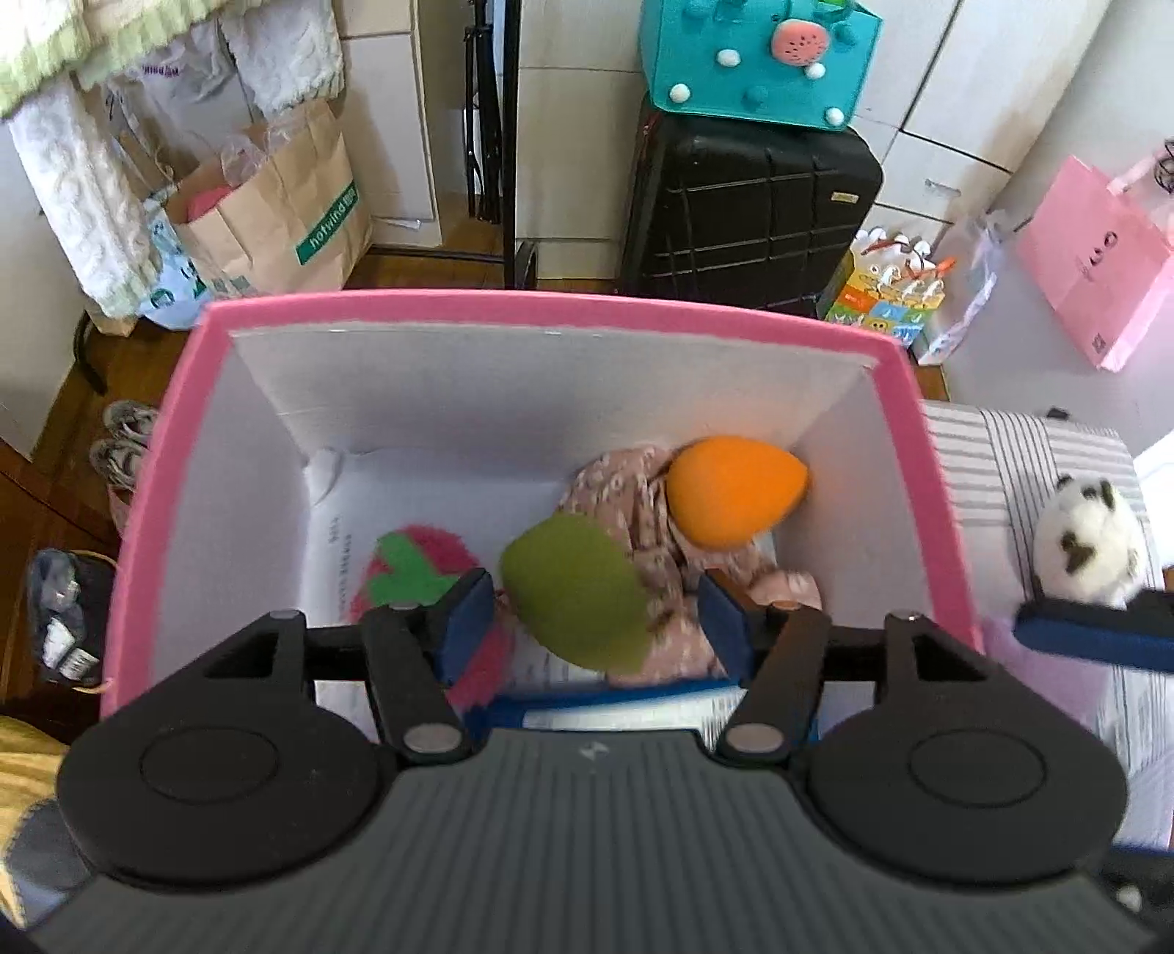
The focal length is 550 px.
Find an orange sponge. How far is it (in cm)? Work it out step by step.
Pixel: (727, 488)
Opposite edges: (675, 522), (784, 451)
Apparent span = sqrt((784 - 675)^2 + (522 - 451)^2) = 130 px
Real span: about 4.8 cm
Distance from the camera = focal length * real span / apparent span = 550 * 4.8 / 130 = 20.3 cm
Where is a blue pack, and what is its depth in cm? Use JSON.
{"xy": [768, 61], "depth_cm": 53.4}
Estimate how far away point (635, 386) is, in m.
0.167
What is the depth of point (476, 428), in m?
0.189
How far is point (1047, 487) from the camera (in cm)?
27.1
